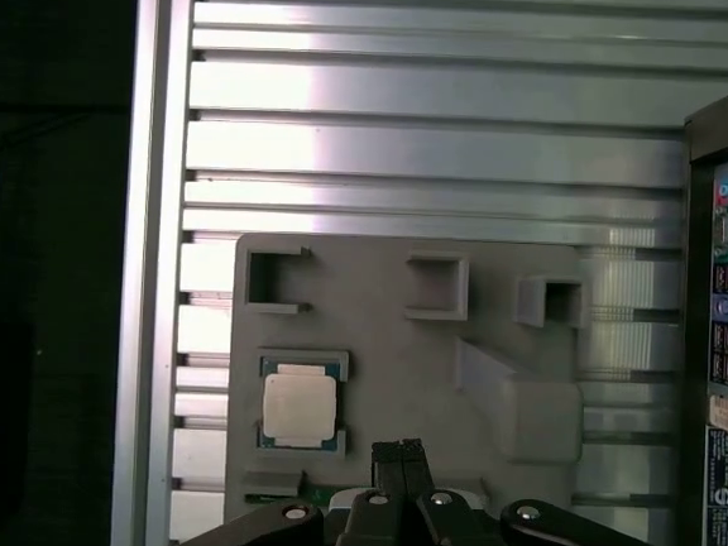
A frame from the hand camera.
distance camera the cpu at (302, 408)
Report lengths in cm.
30.1
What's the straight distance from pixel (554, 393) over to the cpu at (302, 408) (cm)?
16.7
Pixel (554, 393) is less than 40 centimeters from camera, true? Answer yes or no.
Yes
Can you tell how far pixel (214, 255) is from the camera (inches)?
12.9
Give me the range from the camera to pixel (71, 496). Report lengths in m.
1.162
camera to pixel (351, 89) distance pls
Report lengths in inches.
12.8
